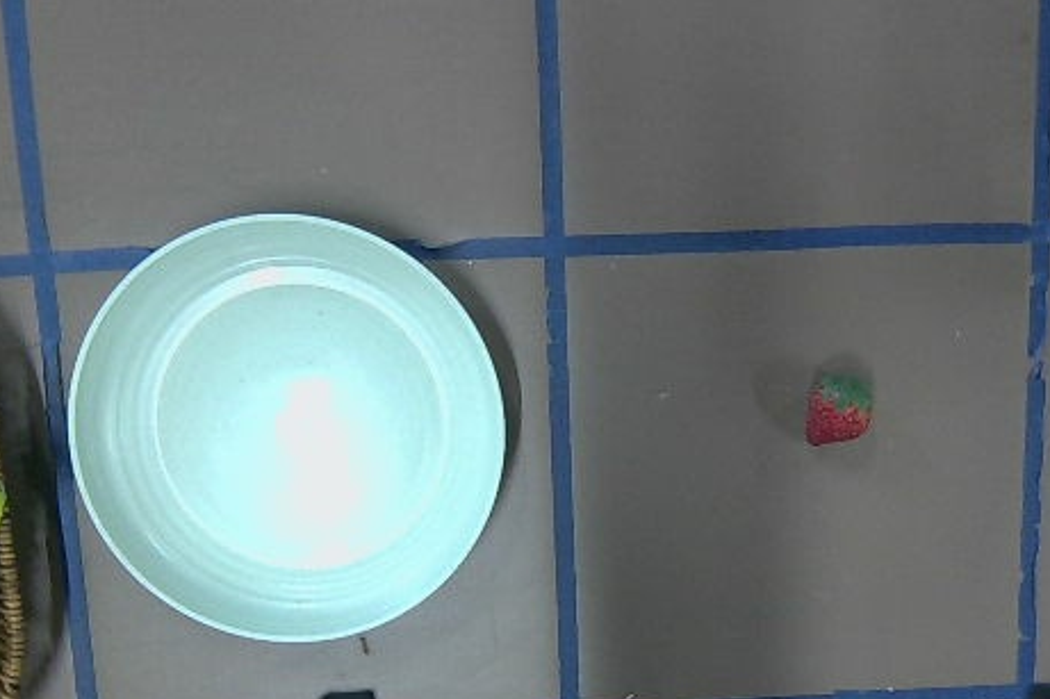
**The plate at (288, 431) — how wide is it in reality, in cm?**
about 19.5 centimeters

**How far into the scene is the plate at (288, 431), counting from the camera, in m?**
about 0.504 meters

